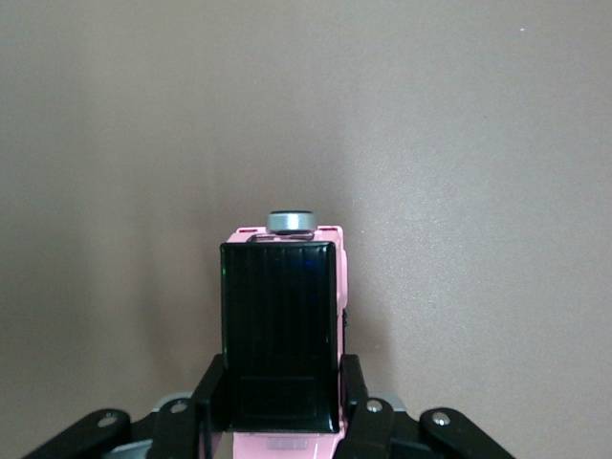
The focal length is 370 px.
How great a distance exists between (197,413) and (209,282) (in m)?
0.079

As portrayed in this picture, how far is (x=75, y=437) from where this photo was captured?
100 millimetres

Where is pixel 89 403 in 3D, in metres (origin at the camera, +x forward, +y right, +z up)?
(0.190, -0.114, -0.088)

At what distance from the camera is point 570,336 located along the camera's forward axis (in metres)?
0.173

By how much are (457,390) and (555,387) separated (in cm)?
4.5

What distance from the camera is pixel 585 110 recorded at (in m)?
0.172

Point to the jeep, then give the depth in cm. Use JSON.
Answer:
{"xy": [331, 257], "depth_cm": 13.1}

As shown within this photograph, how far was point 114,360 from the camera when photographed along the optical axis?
7.43 inches

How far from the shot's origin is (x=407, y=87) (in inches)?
7.03

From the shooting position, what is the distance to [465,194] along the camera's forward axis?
0.177 metres

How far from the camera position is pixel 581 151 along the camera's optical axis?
0.173 metres

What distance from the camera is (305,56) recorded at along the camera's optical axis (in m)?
0.182

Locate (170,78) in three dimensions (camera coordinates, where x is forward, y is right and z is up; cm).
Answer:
(18.6, -7.0, 7.8)

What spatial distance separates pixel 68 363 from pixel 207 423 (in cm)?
11.6

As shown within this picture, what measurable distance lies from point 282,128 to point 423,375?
13.8 cm
